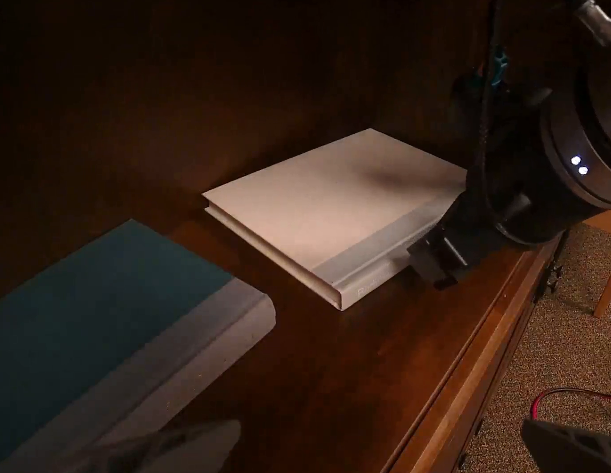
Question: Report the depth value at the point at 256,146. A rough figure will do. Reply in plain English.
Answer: Depth: 472 millimeters.

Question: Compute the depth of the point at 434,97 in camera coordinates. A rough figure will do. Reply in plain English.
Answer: The point at 434,97 sits about 481 millimeters away.

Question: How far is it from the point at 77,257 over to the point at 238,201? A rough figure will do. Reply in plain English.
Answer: ~147 millimeters

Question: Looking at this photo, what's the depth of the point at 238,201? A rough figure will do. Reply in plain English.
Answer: It's roughly 425 millimeters from the lens.

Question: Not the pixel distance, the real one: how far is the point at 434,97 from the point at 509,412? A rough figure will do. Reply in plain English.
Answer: 923 millimeters or so.

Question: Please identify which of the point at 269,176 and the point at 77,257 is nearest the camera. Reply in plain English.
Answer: the point at 77,257

